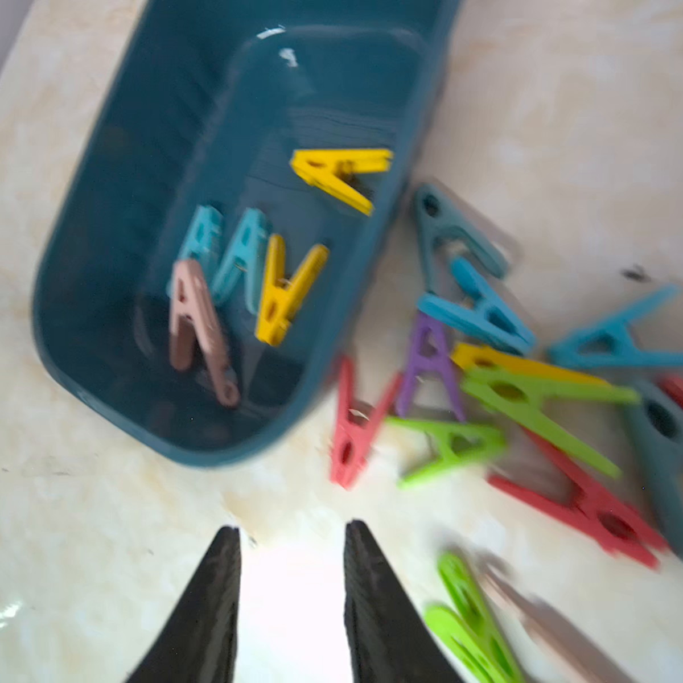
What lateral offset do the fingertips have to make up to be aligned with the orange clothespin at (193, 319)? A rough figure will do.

59 mm left

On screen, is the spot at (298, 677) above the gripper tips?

nope

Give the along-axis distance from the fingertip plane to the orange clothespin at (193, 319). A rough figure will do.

roughly 135 mm

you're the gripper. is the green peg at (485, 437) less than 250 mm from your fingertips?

yep

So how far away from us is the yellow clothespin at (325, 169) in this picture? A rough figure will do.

roughly 203 mm

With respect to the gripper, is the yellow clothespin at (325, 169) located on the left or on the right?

right

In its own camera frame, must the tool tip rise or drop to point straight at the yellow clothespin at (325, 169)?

up

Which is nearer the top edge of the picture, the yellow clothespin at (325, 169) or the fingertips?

the yellow clothespin at (325, 169)

